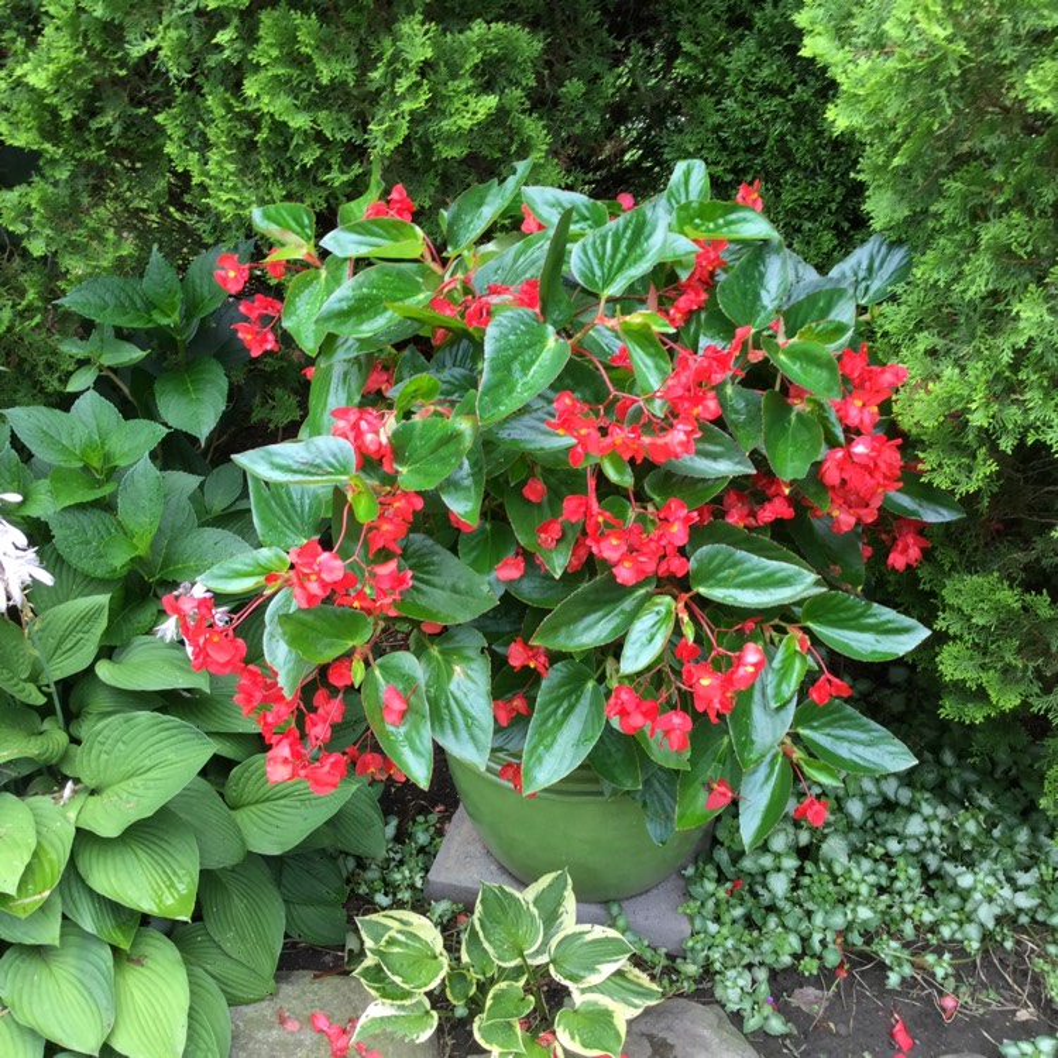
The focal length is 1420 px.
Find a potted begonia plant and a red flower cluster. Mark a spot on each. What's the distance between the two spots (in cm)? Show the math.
Potted begonia plant: pixel (570, 511), depth ≈ 133.8 cm
Red flower cluster: pixel (865, 390), depth ≈ 141.0 cm
Offset across the image ≈ 31.9 cm
Depth offset = 141.0 − 133.8 = 7.2 cm
Distance = √(offset across the image² + depth offset²) = √(31.9² + 7.2²) = 32.7 cm
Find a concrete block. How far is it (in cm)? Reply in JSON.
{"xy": [480, 869], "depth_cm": 188.5}
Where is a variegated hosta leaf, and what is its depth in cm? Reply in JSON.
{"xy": [552, 910], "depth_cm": 165.9}
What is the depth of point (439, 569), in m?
1.392
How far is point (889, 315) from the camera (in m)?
1.582
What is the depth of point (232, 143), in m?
1.806
